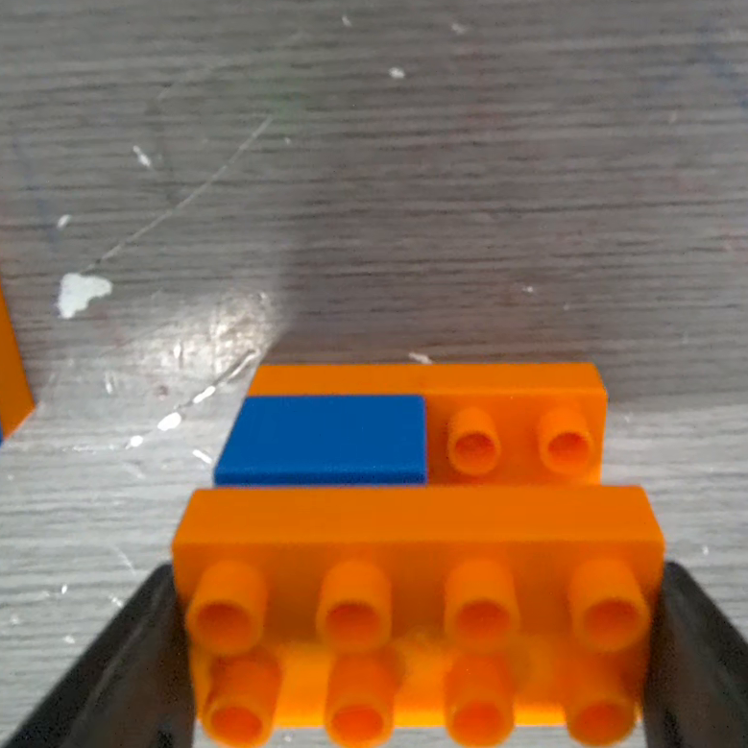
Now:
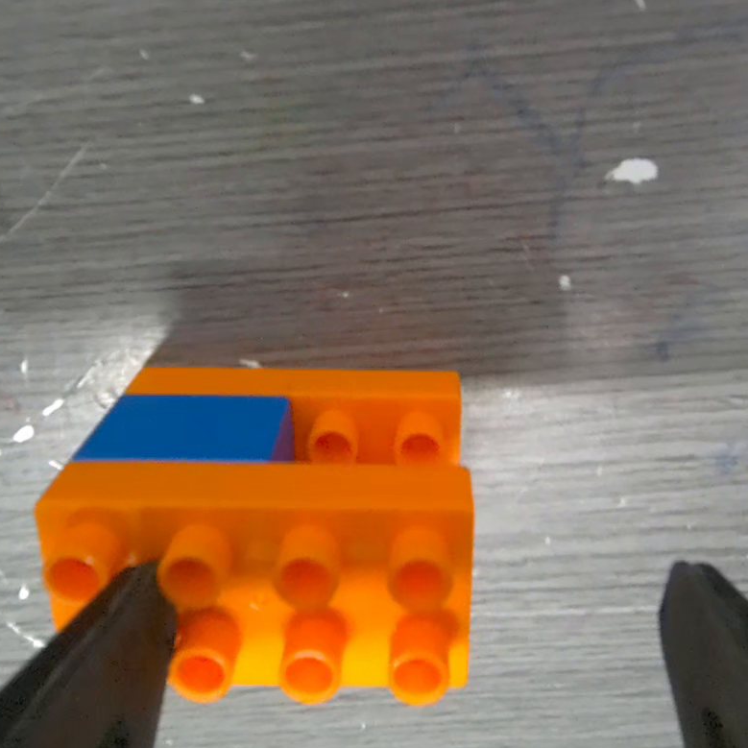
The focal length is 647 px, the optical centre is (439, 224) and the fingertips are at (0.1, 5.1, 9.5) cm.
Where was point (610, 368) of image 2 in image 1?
out of view
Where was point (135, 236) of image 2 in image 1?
[313, 218]
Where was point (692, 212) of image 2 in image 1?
out of view
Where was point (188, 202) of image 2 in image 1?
[375, 183]
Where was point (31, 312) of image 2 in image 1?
[191, 294]
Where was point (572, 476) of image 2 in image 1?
[741, 487]
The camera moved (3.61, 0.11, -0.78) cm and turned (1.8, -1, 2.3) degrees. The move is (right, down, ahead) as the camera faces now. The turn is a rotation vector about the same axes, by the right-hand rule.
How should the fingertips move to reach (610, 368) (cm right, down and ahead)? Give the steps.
Match in image 1: out of view, so can't triangulate
Depth ≈ 12.4 cm
Right of the camera ≈ 3.3 cm
Down from the camera ≈ 2.6 cm
From the fingertips = (right, down, depth) - fingertips = (3.3, 2.6, 12.4) - (0.1, 5.1, 9.5) = (3.2, -2.5, 2.9) cm
If I closed now, would that point be between the fingertips? no
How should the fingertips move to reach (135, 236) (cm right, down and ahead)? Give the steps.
Match in image 1: (313, 218)
Lens distortion: small
With the camera's turn undone = (313, 218) rotated by (-1.8, 1, -2.3) degrees = (325, 243)
Disparity in x = 325 - 135 = 190 px
Pixels from centre = 325 - 439 = -114 px
Depth = (focal length * move right - pixels from centre * move ahead) / disparity = (647 * 3.61 - (-114) * (-0.78)) / 190 = (2335.67 - 88.92) / 190 = 2246.75 / 190 = 11.8 cm
Right of the camera = (x - centre x) * depth / focal length = (135 - 439) * 11.8 / 647 = -5.5 cm
Down from the camera = (y - centre y) * depth / focal length = (236 - 224) * 11.8 / 647 = 0.2 cm
From the fingertips = (right, down, depth) - fingertips = (-5.5, 0.2, 11.8) - (0.1, 5.1, 9.5) = (-5.6, -4.9, 2.3) cm
If I closed now, would that point be between the fingertips? no
